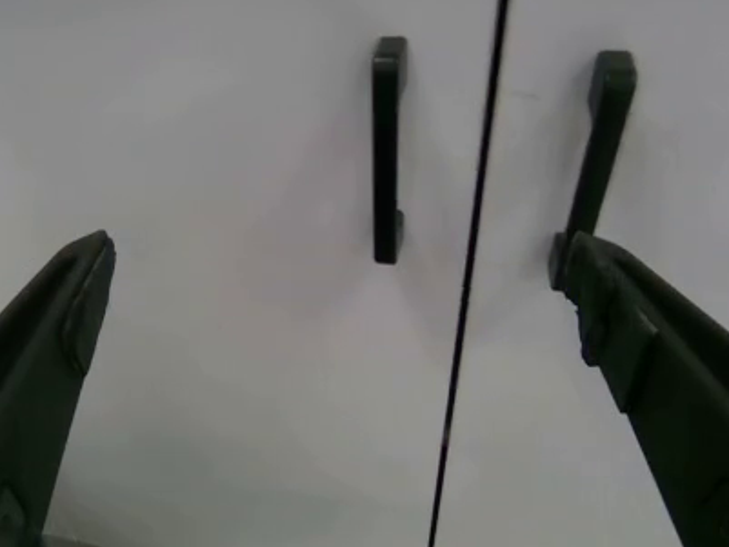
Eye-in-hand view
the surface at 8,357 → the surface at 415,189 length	21.3 cm
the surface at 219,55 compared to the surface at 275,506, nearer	The surface at 219,55
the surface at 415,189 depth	27.7 cm
